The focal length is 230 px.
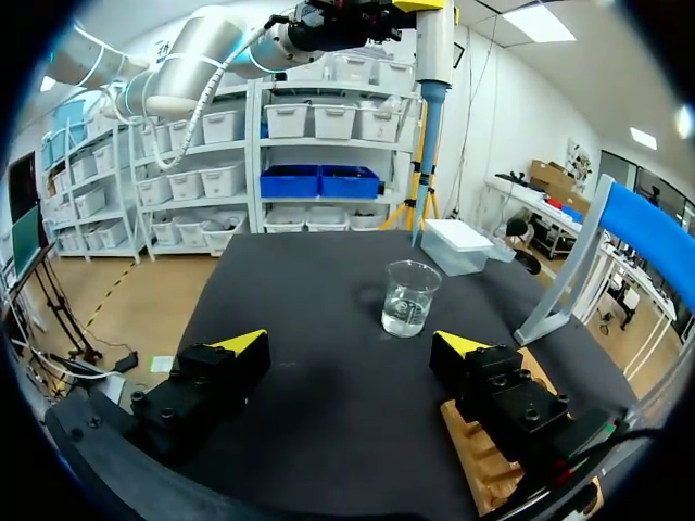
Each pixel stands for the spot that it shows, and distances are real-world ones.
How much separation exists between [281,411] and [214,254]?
68.52 inches

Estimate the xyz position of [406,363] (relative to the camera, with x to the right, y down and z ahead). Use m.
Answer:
(0.064, 0.130, 0.244)

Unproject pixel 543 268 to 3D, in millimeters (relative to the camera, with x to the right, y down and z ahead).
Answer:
(1854, 148, 1647)

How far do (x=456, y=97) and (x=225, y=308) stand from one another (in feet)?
8.614

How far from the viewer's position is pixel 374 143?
145.6 cm

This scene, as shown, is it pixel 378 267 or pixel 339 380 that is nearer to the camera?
pixel 339 380

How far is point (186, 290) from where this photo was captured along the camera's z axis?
1347 millimetres

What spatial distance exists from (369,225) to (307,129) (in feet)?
3.200

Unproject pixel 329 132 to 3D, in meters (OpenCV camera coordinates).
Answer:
(-0.150, -0.793, 1.359)

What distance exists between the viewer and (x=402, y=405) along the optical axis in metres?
0.194

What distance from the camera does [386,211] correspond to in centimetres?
217.5

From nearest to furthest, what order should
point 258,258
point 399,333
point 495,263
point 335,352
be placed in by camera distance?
1. point 335,352
2. point 399,333
3. point 258,258
4. point 495,263

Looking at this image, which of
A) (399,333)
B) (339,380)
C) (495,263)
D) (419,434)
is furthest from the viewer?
(495,263)

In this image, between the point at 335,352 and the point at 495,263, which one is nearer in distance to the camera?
the point at 335,352

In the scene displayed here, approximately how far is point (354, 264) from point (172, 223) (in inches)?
76.47

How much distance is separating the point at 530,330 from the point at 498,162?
281.3cm

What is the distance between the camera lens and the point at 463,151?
207.1cm

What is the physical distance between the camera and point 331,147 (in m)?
1.953

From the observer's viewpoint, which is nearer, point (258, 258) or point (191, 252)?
point (258, 258)

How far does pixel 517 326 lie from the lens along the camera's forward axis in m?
0.289

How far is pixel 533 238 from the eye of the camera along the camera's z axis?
2.467 metres

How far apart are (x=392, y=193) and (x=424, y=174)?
5.429 feet

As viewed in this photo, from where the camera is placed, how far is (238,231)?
1.554 metres
